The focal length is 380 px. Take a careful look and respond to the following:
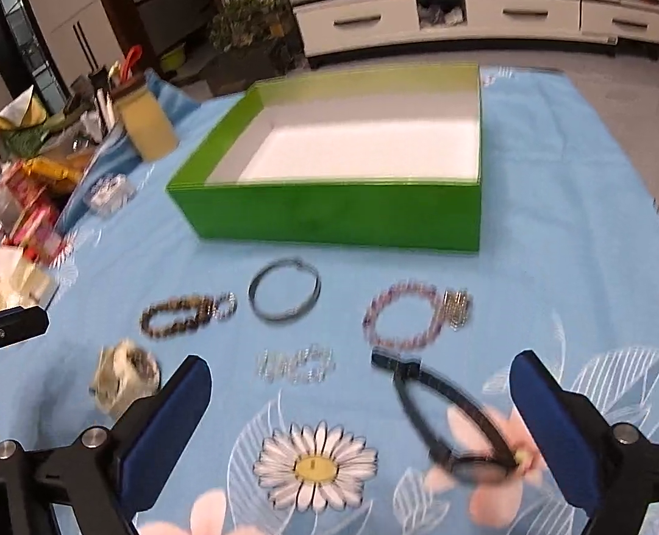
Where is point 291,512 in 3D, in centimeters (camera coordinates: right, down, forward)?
(-2.6, 14.6, 19.0)

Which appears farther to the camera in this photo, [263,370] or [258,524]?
[263,370]

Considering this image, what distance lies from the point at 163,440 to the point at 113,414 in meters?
0.212

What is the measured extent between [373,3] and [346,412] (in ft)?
5.999

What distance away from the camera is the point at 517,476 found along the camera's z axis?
168mm

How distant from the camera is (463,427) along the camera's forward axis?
0.650ft

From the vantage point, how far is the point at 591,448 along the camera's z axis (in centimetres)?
5.8

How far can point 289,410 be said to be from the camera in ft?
0.772

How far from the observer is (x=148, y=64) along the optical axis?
234.3cm

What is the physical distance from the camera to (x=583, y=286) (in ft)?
0.752

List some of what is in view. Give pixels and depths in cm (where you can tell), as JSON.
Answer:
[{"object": "pale woven band", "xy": [125, 375]}, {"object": "silver chain", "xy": [296, 365]}, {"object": "dark bangle", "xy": [283, 297]}, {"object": "green box", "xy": [333, 214], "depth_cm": 28.5}, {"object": "blue floral cloth", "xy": [582, 251], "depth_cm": 24.8}, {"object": "purple bead bracelet", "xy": [403, 322]}]

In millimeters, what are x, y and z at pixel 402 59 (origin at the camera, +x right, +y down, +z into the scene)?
(348, -1045, 1653)

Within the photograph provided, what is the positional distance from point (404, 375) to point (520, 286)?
10.7cm

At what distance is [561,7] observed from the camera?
1222 millimetres

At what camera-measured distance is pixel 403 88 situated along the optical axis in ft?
1.253

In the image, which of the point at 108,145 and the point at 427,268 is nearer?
the point at 427,268

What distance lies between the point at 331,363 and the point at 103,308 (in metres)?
0.263

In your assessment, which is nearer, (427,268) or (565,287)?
(565,287)
